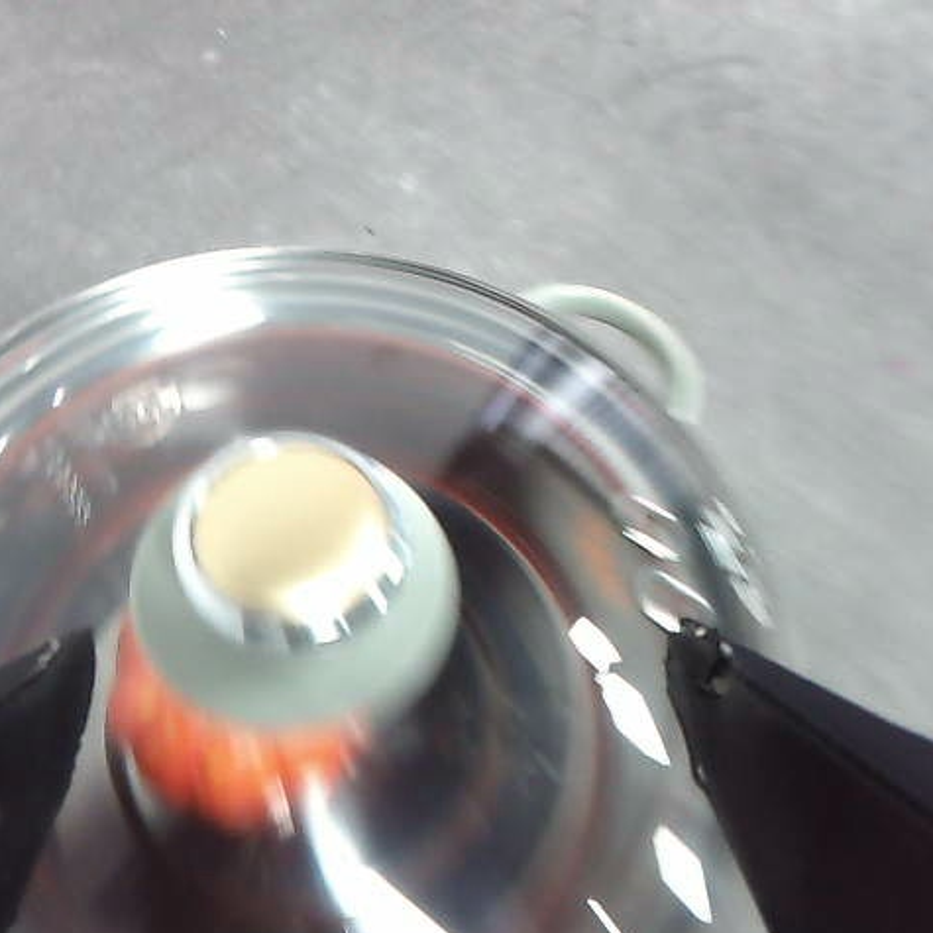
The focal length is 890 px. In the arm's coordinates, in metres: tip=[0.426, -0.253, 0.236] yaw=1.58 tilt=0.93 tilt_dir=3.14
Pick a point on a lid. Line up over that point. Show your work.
Lid: at (495, 490)
Where the gripper would land: (375, 884)
Offset right in the picture ≈ 0.036 m
Offset up in the picture ≈ 0.093 m
Picture right, in the arm's axes = (cos(yaw), sin(yaw)) = (cos(1.58), sin(1.58)) = (-0.009, 1.000)
Picture up, in the arm's axes = (-sin(yaw), cos(yaw)) = (-1.000, -0.009)
Move = offset right * picture right + offset up * picture up = 0.036 * (-0.009, 1.000) + 0.093 * (-1.000, -0.009) = (-0.093, 0.035) m
New position = tip + move = (0.426, -0.253) + (-0.093, 0.035) = (0.333, -0.218) m
Distance to move = sqrt((-0.093)^2 + 0.035^2) = 0.099 m
Lined up before moving (within 0.02 m)? 0.099 >= 0.02, so no
